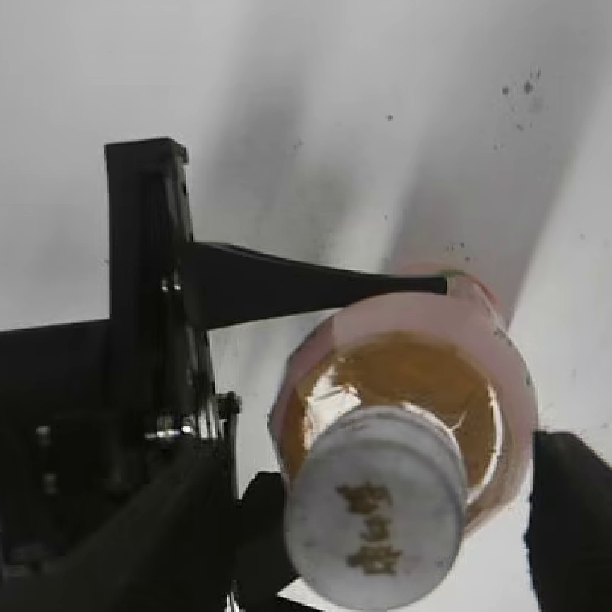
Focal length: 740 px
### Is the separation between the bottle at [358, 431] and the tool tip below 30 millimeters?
Yes

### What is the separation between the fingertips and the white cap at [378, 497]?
0.005 meters

